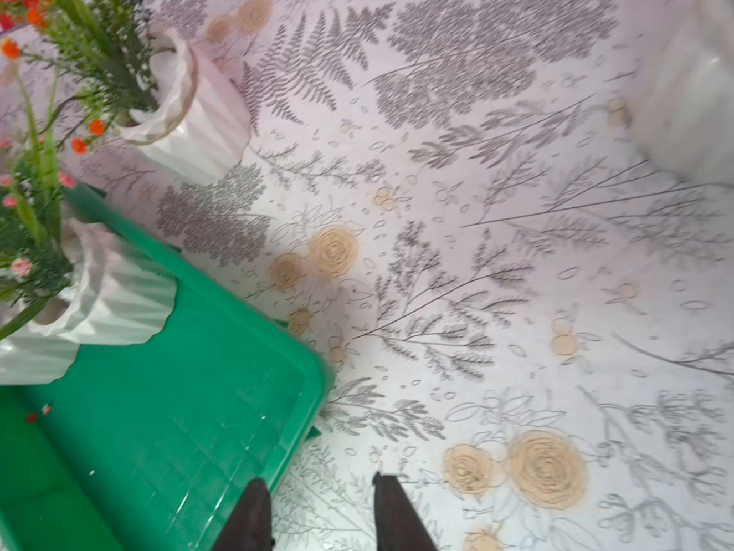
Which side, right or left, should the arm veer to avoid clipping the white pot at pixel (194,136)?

right

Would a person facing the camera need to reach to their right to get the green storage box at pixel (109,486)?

yes

